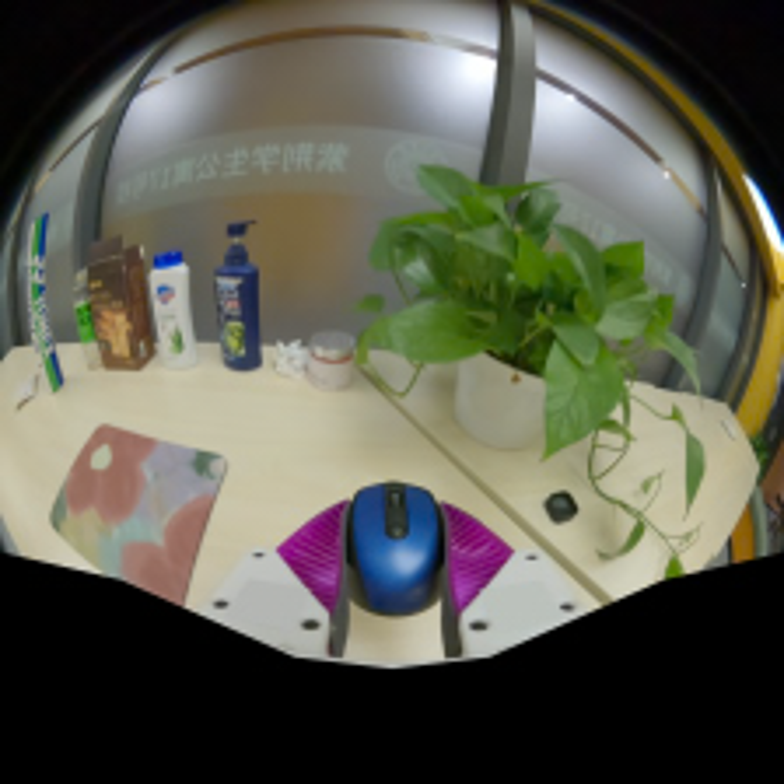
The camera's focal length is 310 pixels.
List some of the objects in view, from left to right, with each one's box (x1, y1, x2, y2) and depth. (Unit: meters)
white bottle: [150, 252, 196, 368]; 0.353 m
dark blue pump bottle: [214, 220, 262, 371]; 0.378 m
crumpled white tissue: [276, 340, 308, 378]; 0.477 m
white jar: [304, 332, 354, 392]; 0.428 m
green potted plant: [357, 164, 704, 578]; 0.302 m
small black square object: [546, 490, 578, 522]; 0.308 m

